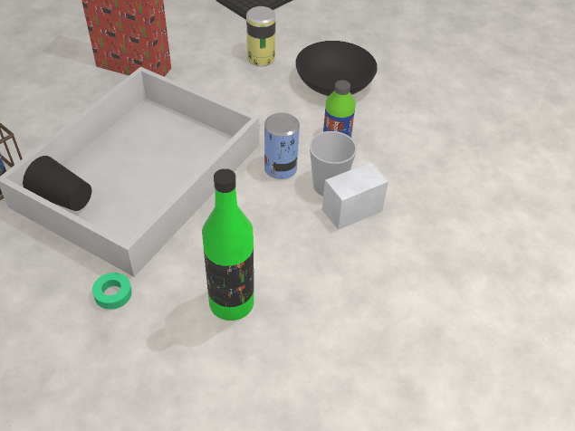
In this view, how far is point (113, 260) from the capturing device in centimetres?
117.1

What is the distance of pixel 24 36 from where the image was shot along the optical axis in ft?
5.343

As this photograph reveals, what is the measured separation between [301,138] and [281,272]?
35.6 centimetres

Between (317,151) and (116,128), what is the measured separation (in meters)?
0.438

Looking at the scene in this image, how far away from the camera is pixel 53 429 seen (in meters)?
0.987

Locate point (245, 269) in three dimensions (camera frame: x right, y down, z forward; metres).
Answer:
(-0.064, 0.082, 1.031)

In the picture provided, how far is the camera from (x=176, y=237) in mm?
1232

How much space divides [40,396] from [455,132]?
3.152ft

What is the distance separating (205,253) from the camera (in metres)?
1.019

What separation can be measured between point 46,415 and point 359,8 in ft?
4.108

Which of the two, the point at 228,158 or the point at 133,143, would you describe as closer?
the point at 228,158

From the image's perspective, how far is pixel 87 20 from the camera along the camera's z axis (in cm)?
146.6

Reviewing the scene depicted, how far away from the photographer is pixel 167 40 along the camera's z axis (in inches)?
59.13

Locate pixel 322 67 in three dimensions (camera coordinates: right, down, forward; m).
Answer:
(0.082, -0.345, 1.571)

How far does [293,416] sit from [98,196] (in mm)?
572

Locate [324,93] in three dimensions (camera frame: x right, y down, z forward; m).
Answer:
(0.081, -0.266, 1.471)

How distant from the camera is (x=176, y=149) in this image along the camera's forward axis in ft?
4.529

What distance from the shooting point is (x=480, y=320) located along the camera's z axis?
113.2 cm

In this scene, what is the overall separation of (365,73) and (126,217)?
0.645 meters
